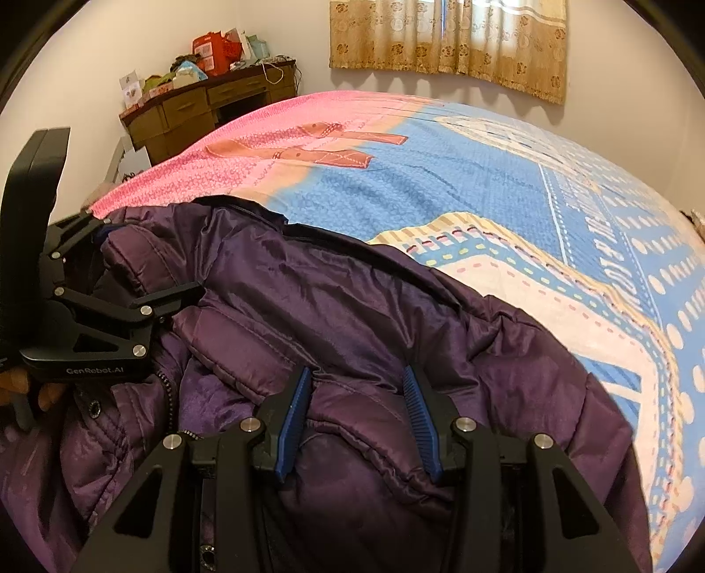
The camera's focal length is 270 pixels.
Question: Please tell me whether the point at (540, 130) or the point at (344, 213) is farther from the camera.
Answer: point at (540, 130)

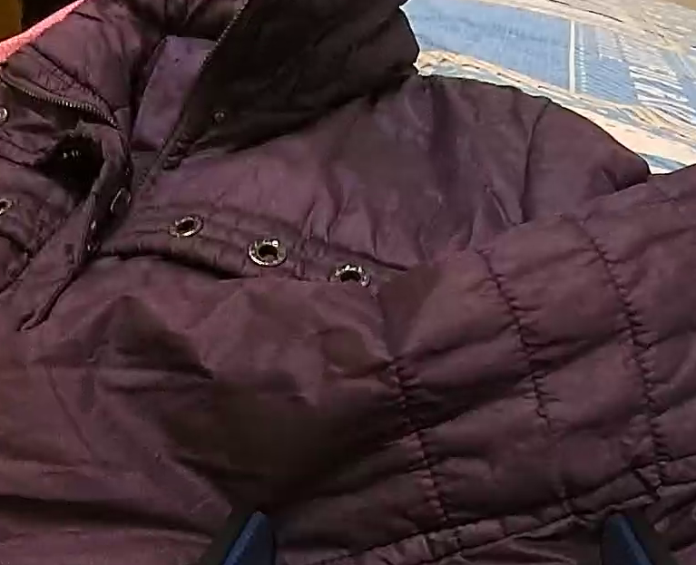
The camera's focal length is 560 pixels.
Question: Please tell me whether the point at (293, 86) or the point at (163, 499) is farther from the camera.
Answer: point at (293, 86)

